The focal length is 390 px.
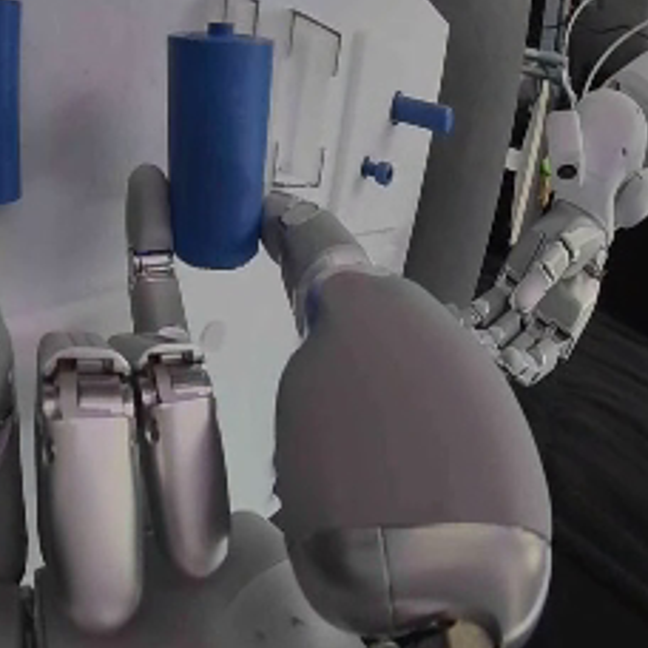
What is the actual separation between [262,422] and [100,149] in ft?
0.611

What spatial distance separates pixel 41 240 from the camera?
107 mm

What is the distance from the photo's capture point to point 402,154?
0.297 m

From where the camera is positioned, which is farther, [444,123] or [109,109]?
[444,123]

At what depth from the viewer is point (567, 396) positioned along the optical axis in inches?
52.48

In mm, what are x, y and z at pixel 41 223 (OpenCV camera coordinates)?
(-97, -28, 105)

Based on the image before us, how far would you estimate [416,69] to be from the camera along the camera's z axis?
28.0 cm

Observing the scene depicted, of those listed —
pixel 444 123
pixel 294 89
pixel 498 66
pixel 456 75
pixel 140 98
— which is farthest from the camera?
pixel 498 66

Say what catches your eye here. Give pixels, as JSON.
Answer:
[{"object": "blue cylinder", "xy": [217, 140]}]

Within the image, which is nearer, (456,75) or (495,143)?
(456,75)

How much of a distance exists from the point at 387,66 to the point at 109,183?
20.1 centimetres

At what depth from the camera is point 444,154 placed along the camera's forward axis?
15.56 inches

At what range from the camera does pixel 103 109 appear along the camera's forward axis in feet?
0.363

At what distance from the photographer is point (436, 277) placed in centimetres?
49.0

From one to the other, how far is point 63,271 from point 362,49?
19.8 cm

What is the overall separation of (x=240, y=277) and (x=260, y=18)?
0.105 metres

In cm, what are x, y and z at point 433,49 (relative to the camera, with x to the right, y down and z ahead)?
(10.4, -18.7, 29.9)

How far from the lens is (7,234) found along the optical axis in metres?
0.096
